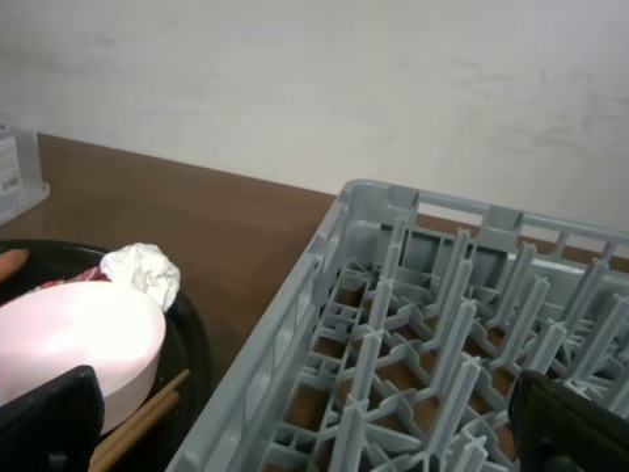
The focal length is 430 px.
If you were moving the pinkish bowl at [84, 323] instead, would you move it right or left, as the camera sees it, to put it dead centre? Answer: Right.
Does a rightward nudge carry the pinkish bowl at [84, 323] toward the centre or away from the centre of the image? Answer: Toward the centre.
